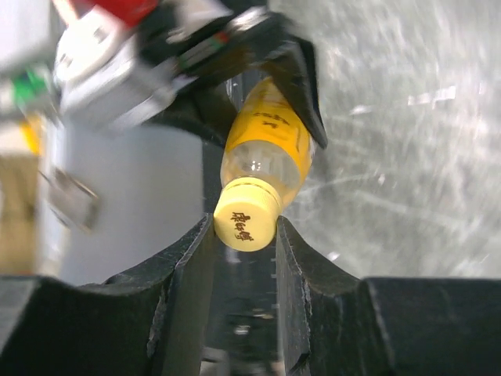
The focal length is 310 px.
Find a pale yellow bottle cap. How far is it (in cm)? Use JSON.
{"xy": [247, 211], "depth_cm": 13.5}
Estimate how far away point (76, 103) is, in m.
0.116
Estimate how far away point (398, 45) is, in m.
0.354
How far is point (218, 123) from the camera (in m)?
0.226
